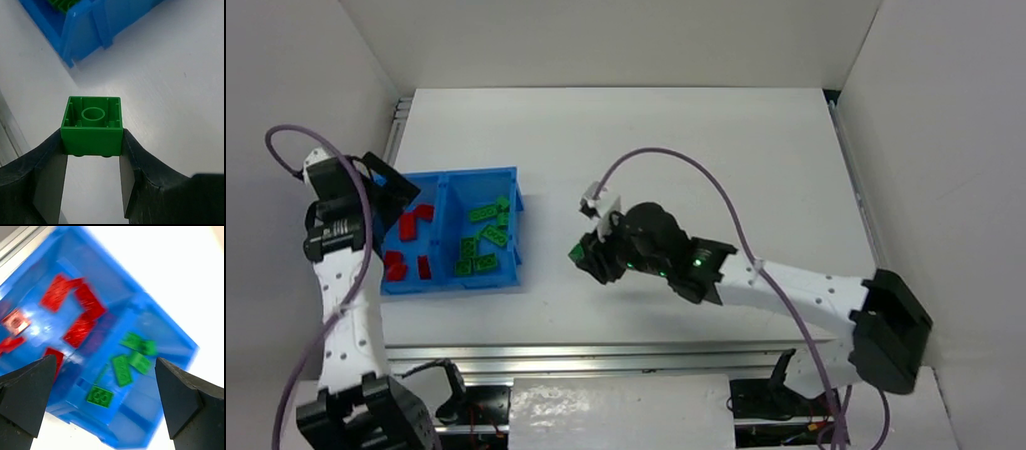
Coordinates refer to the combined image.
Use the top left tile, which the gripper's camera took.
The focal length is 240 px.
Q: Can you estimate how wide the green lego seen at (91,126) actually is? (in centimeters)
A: Around 3 cm, I'd say.
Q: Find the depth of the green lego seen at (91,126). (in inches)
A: The green lego seen at (91,126) sits about 5 in away.
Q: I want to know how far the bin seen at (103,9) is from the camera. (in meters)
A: Somewhere near 0.27 m.
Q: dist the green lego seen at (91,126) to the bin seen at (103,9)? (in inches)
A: approx 7 in
